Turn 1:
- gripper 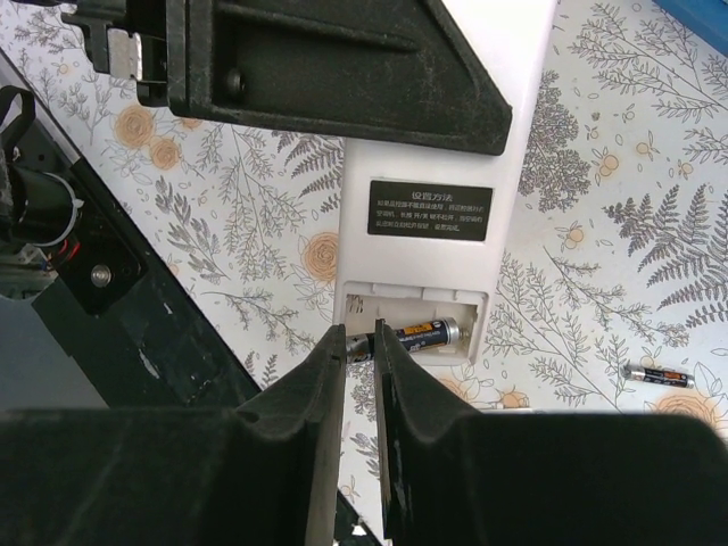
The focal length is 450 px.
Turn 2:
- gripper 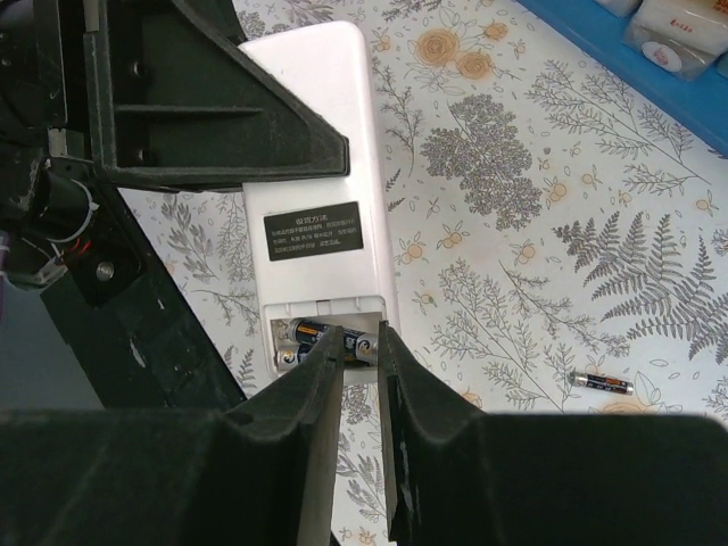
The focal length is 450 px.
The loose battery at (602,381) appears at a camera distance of 33.5 cm.
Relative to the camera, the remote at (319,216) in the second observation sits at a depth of 16.1 cm.
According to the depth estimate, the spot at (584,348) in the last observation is 35.0 cm from the camera.
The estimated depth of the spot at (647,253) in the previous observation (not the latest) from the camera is 32.4 cm.
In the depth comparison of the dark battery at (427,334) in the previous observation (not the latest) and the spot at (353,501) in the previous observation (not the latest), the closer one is the dark battery at (427,334) in the previous observation (not the latest).
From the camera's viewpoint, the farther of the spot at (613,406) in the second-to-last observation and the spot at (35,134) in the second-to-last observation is the spot at (35,134) in the second-to-last observation.
